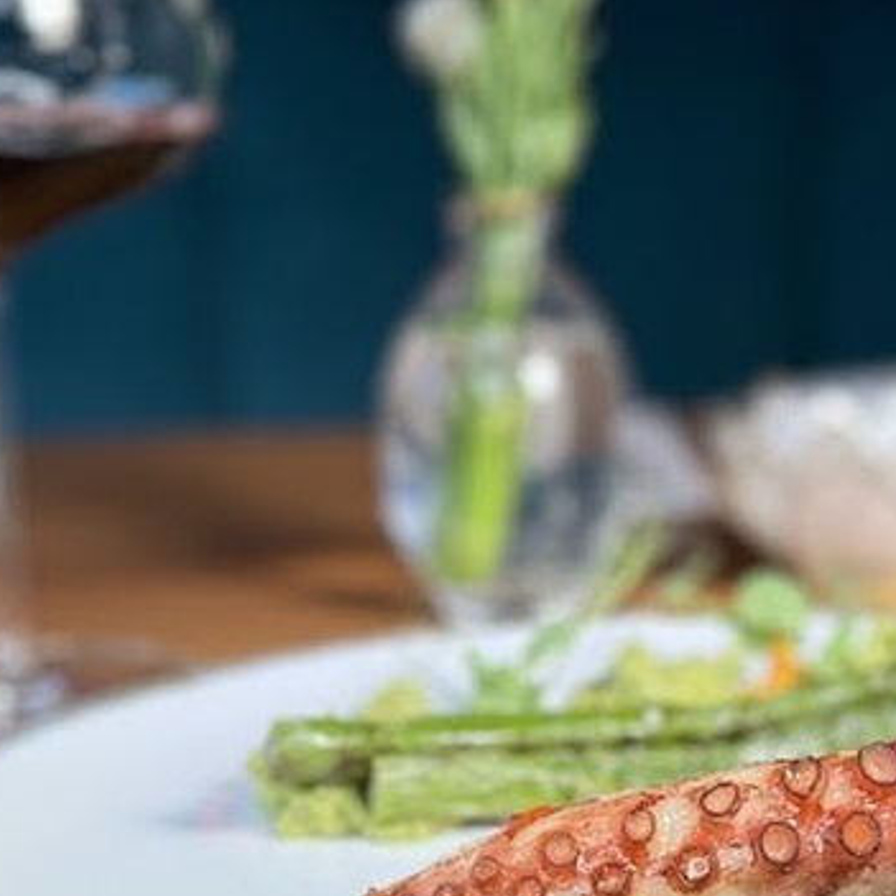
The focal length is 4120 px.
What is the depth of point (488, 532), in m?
0.935
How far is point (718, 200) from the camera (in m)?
1.642
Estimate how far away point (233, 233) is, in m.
1.590
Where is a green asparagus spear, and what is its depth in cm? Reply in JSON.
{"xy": [611, 746], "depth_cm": 74.1}
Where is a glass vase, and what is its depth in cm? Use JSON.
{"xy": [504, 425], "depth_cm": 94.2}
